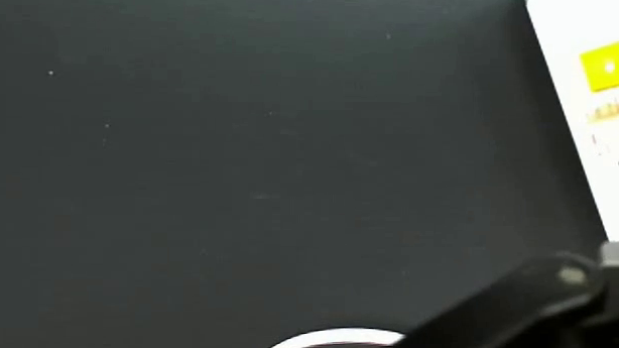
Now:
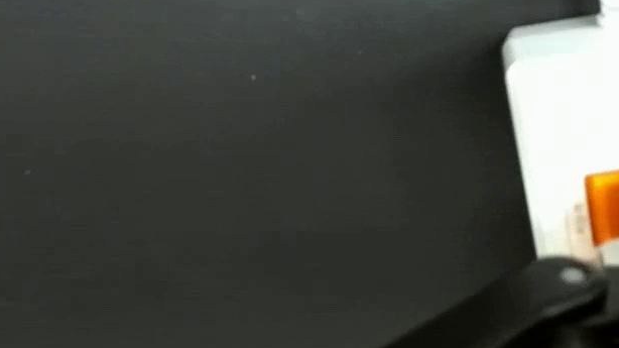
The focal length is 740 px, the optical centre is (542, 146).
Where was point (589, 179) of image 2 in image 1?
[580, 53]
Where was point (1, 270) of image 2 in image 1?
[256, 177]
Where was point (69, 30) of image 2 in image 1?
[283, 28]
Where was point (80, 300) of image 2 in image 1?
[302, 188]
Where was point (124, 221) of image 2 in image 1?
[323, 135]
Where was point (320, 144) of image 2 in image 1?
[428, 70]
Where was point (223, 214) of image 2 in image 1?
[378, 122]
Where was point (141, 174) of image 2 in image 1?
[330, 105]
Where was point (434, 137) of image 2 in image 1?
[492, 55]
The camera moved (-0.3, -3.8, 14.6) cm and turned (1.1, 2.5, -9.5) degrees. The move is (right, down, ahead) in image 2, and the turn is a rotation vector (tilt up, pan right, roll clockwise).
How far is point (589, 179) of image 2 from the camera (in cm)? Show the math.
In image 1: (580, 53)
Lens distortion: small
With the camera's turn undone = (580, 53) rotated by (-1.1, -2.5, 9.5) degrees = (561, 72)
Shift in y = 72 - 179 = -107 px
Pixels from centre = 72 - 146 = -74 px
Depth = (focal length * move down - pixels from centre * move ahead) / shift = (740 * (-3.8) - (-74) * 14.6) / (-107) = (-2812 - (-1080.4)) / (-107) = -1731.6 / (-107) = 16.2 cm
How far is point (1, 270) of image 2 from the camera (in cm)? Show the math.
In image 1: (256, 177)
Lens distortion: small
With the camera's turn undone = (256, 177) rotated by (-1.1, -2.5, 9.5) degrees = (216, 141)
Shift in x = 216 - 1 = 215 px
Pixels from centre = 216 - 542 = -326 px
Depth = (focal length * move right - pixels from centre * move ahead) / shift = (740 * (-0.3) - (-326) * 14.6) / 215 = (-222 - (-4759.6)) / 215 = 4537.6 / 215 = 21.1 cm
